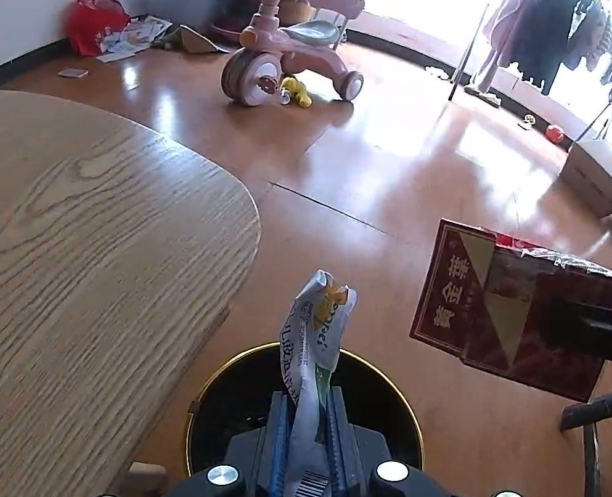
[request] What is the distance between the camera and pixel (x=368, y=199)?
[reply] 1.090 metres
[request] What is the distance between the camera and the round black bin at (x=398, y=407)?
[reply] 0.377 metres
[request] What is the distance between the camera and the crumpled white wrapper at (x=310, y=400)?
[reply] 0.107 metres
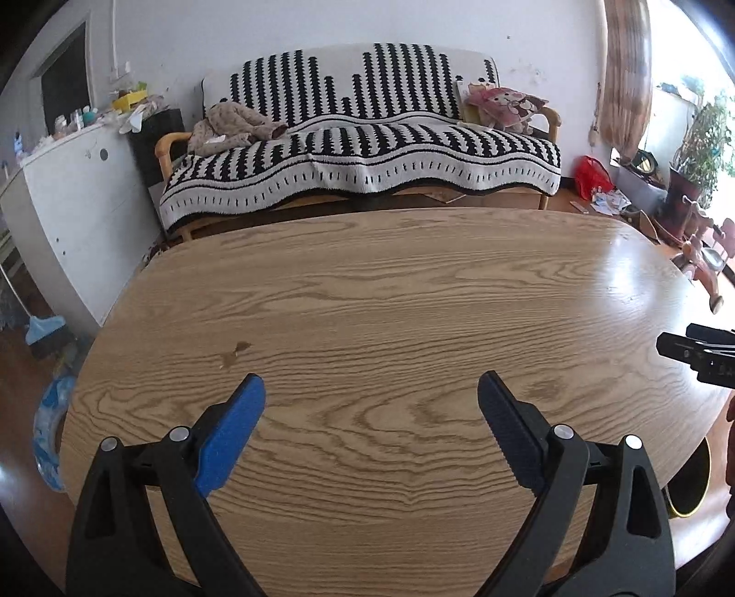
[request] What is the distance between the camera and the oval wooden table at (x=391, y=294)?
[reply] 0.330 metres
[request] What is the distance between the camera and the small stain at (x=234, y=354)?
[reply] 0.274 metres
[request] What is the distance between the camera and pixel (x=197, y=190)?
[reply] 0.806 metres
